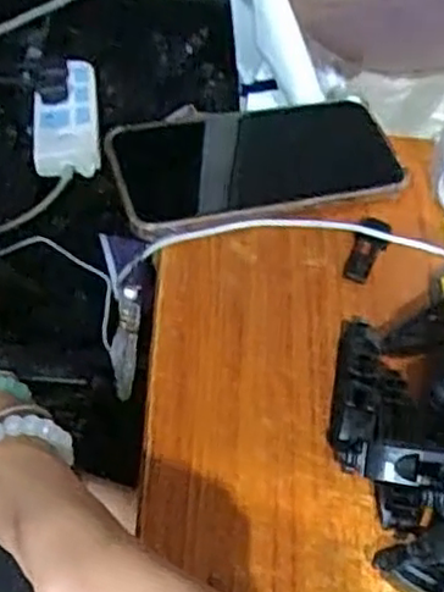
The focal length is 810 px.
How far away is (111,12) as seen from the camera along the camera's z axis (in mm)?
1096

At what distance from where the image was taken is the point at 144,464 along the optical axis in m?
0.38

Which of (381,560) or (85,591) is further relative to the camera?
(381,560)

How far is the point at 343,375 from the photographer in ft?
1.31

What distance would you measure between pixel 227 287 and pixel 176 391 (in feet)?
0.24

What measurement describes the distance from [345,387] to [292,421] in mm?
31

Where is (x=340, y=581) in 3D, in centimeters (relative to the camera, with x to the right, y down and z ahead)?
(5.2, 12.5, 35.3)

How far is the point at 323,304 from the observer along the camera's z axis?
1.461 feet

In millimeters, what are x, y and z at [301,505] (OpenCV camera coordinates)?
(37, 97, 372)

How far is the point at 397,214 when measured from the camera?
1.618 feet

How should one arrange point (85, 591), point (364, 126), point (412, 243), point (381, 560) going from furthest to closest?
point (364, 126) > point (412, 243) > point (381, 560) > point (85, 591)

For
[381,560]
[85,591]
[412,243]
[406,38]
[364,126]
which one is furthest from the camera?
[406,38]

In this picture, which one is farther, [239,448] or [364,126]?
[364,126]

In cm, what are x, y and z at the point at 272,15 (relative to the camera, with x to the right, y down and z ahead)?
(4.6, -25.9, 77.1)

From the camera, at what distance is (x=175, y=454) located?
1.243 ft

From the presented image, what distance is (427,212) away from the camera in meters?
0.49

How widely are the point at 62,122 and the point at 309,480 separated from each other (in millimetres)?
701

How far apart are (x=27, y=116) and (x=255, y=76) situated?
0.30 metres

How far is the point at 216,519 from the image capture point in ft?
1.19

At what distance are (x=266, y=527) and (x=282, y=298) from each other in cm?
13.5

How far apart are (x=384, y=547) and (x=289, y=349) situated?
0.11m

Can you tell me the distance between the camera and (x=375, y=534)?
369 millimetres

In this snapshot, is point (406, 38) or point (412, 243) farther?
point (406, 38)
